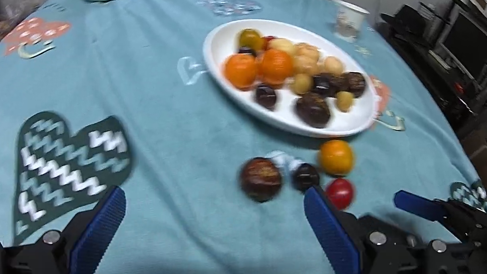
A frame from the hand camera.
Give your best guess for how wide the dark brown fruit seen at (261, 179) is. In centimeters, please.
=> 3.9 cm.
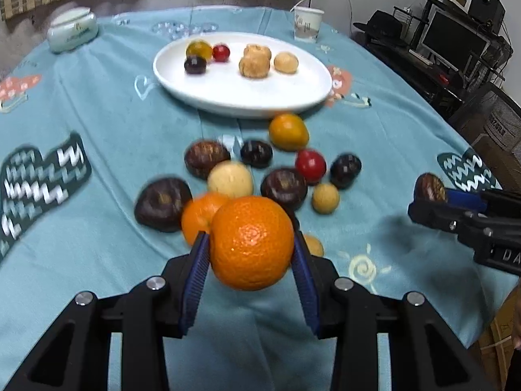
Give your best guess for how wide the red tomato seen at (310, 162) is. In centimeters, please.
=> 3.2 cm.
